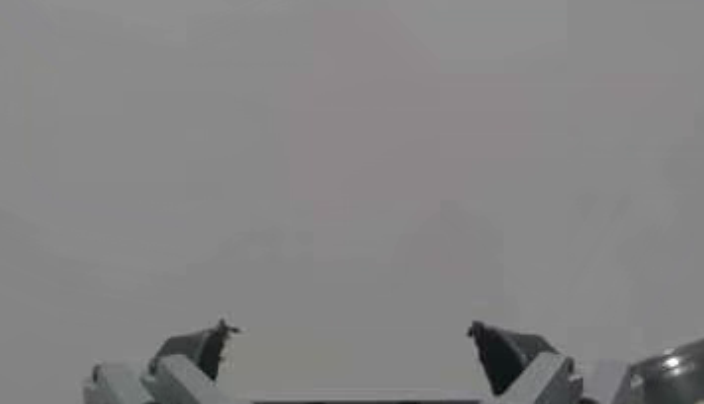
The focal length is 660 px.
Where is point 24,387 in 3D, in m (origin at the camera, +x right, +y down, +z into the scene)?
(-0.268, 0.152, 0.521)

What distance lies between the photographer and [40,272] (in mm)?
524

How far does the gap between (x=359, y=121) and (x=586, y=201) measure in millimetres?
209

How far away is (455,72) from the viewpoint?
566mm

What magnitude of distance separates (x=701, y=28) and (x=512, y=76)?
17.4 centimetres

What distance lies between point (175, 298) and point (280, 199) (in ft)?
0.394

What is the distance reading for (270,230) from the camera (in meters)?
0.550

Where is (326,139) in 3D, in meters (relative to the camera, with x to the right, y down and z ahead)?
(-0.023, -0.053, 0.554)

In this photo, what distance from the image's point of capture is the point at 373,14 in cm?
55.6

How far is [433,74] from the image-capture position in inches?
22.19

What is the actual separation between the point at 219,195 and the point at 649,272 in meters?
0.381

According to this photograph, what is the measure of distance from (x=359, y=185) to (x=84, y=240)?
0.234m

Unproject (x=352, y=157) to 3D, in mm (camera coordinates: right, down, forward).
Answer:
(-1, -38, 557)

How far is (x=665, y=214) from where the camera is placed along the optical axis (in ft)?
1.932

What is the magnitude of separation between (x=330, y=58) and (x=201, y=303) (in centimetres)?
23.3

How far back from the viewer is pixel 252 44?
0.546m

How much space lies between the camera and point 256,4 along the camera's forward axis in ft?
1.789

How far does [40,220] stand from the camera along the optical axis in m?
0.524
